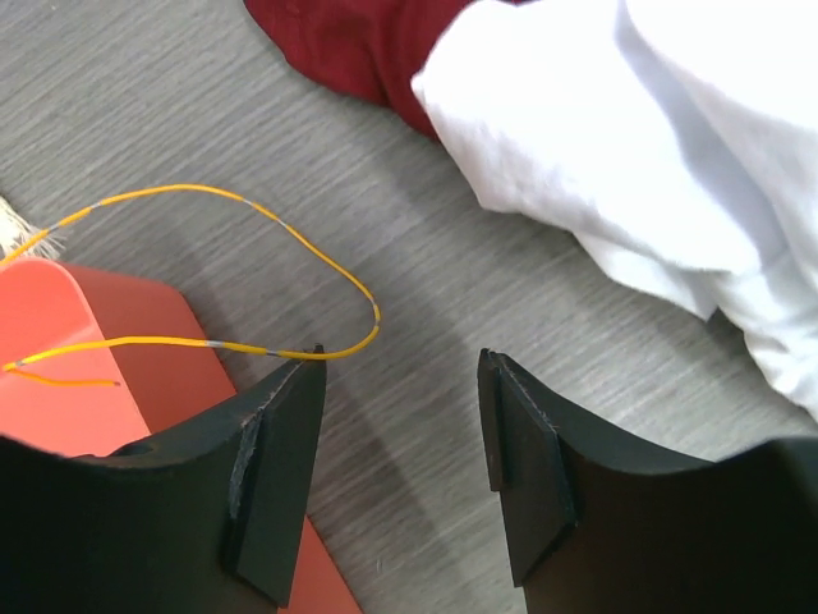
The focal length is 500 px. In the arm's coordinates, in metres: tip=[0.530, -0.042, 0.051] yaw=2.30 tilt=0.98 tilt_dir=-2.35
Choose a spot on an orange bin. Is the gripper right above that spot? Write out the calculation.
Orange bin: pixel (55, 303)
Where the gripper would land: (410, 365)
Offset right in the image ~ -0.109 m
Offset up in the image ~ 0.019 m
Image right, in the arm's axes = (cos(yaw), sin(yaw)) = (cos(2.30), sin(2.30)) = (-0.666, 0.746)
Image up, in the arm's axes = (-sin(yaw), cos(yaw)) = (-0.746, -0.666)
Move = offset right * image right + offset up * image up = -0.109 * (-0.666, 0.746) + 0.019 * (-0.746, -0.666) = (0.058, -0.094) m
New position = tip + move = (0.530, -0.042) + (0.058, -0.094) = (0.588, -0.136) m
Distance to move = sqrt(0.058**2 + (-0.094)**2) = 0.110 m
Lined up (within 0.02 m)? 0.110 >= 0.02, so no
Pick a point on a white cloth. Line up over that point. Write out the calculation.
White cloth: pixel (606, 120)
Where the gripper would land: (410, 365)
Offset right in the image ~ 0.047 m
Offset up in the image ~ 0.051 m
Image right, in the arm's axes = (cos(yaw), sin(yaw)) = (cos(2.30), sin(2.30)) = (-0.666, 0.746)
Image up, in the arm's axes = (-sin(yaw), cos(yaw)) = (-0.746, -0.666)
Move = offset right * image right + offset up * image up = 0.047 * (-0.666, 0.746) + 0.051 * (-0.746, -0.666) = (-0.069, 0.001) m
New position = tip + move = (0.530, -0.042) + (-0.069, 0.001) = (0.461, -0.041) m
Distance to move = sqrt((-0.069)**2 + 0.001**2) = 0.069 m
Lined up before the move (within 0.02 m)? 0.069 >= 0.02, so no
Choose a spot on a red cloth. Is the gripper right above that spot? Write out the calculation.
Red cloth: pixel (362, 47)
Where the gripper would land: (410, 365)
Offset right in the image ~ -0.014 m
Offset up in the image ~ 0.103 m
Image right, in the arm's axes = (cos(yaw), sin(yaw)) = (cos(2.30), sin(2.30)) = (-0.666, 0.746)
Image up, in the arm's axes = (-sin(yaw), cos(yaw)) = (-0.746, -0.666)
Move = offset right * image right + offset up * image up = -0.014 * (-0.666, 0.746) + 0.103 * (-0.746, -0.666) = (-0.068, -0.079) m
New position = tip + move = (0.530, -0.042) + (-0.068, -0.079) = (0.462, -0.121) m
Distance to move = sqrt((-0.068)**2 + (-0.079)**2) = 0.104 m
Lined up (within 0.02 m)? 0.104 >= 0.02, so no
